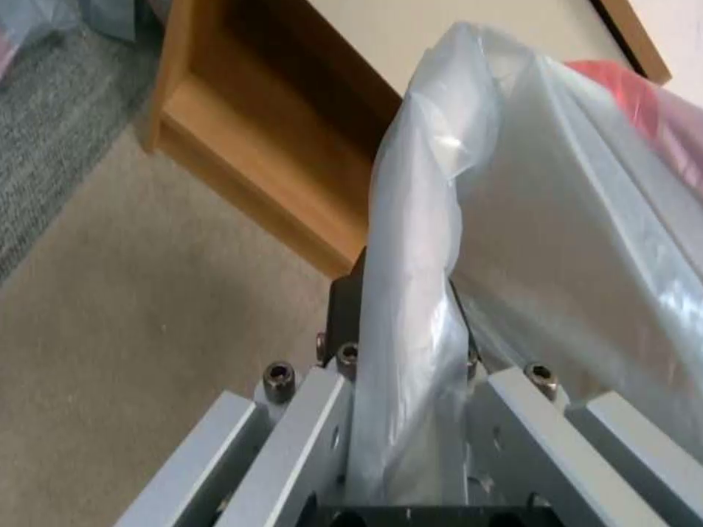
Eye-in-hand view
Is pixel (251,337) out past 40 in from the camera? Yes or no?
no
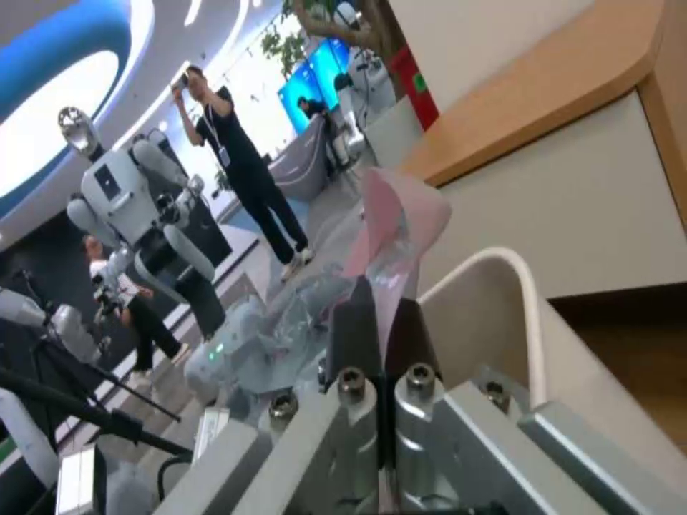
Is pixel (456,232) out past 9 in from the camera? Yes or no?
yes
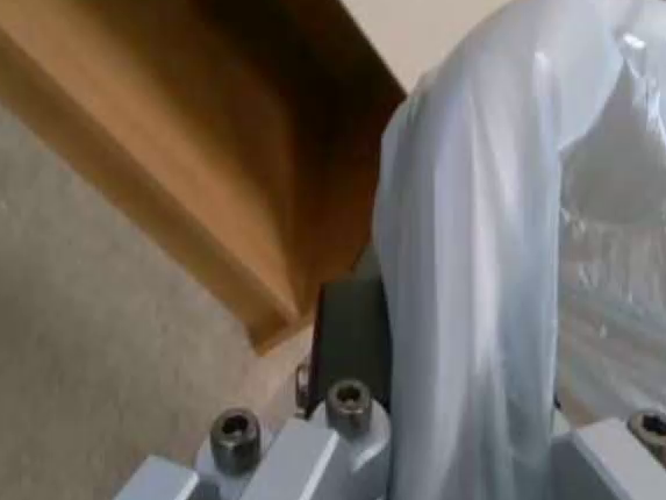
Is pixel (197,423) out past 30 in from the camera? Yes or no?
no
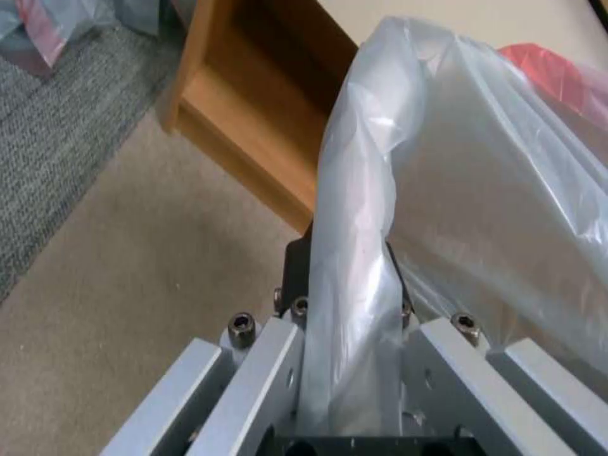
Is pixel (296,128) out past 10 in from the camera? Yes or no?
yes
